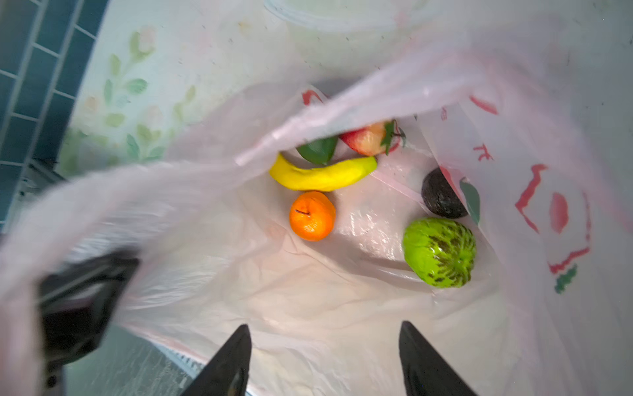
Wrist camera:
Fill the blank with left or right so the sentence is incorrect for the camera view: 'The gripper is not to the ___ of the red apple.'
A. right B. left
B
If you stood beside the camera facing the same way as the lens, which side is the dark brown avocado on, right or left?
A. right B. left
A
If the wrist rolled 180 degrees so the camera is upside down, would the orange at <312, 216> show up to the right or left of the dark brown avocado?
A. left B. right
B
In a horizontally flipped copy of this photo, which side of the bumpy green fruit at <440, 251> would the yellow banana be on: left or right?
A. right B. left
A
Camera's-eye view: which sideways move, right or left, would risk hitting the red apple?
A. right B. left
A
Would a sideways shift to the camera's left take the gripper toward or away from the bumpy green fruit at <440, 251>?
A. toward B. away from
B
